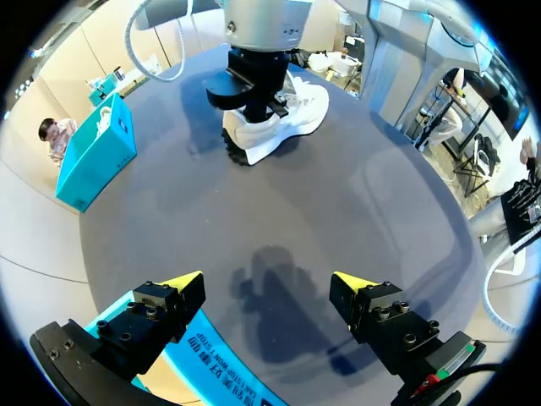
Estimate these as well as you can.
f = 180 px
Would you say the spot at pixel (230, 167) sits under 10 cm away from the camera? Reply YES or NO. NO
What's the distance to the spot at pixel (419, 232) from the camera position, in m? Around 0.278 m.
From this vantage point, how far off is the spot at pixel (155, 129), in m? The spot at pixel (155, 129) sits about 0.438 m away.
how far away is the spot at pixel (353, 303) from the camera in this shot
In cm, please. Depth: 7.8 cm.
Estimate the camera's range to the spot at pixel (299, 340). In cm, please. Roughly 23.1 cm from the viewpoint.
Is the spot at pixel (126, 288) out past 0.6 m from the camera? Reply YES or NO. NO
